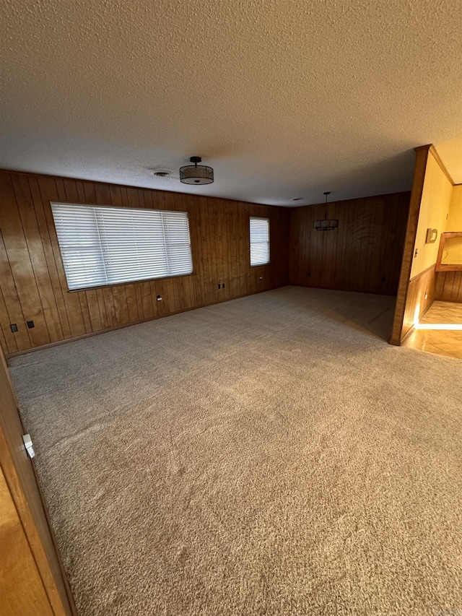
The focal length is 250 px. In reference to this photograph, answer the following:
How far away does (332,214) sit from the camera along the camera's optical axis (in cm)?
648

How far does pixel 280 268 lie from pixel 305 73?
6047 mm

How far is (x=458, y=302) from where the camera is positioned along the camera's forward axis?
4949 millimetres

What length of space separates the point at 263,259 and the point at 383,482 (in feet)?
19.1

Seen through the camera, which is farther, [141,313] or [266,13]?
[141,313]

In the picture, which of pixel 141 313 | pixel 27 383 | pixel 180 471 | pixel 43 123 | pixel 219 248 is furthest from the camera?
pixel 219 248

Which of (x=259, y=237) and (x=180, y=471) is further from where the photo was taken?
(x=259, y=237)

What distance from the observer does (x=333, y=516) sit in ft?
4.09

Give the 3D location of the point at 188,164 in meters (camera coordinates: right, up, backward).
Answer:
(-0.51, 1.72, -2.95)

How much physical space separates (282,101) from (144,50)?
94 centimetres

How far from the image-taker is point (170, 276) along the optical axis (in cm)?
477

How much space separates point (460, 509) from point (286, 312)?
3.69m

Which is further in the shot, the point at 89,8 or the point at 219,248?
the point at 219,248

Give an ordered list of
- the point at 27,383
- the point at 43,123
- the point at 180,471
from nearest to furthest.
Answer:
the point at 180,471
the point at 43,123
the point at 27,383

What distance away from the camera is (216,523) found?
4.07ft

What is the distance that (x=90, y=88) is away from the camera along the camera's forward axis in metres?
1.51

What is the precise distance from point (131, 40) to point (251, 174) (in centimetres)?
253

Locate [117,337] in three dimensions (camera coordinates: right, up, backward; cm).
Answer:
(-173, -45, -374)

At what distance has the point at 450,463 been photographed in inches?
59.6

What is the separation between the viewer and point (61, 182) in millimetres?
3348

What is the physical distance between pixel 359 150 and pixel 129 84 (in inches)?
95.4

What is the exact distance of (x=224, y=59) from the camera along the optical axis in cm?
131

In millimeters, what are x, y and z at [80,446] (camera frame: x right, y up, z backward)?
(-1073, -988, -1753)
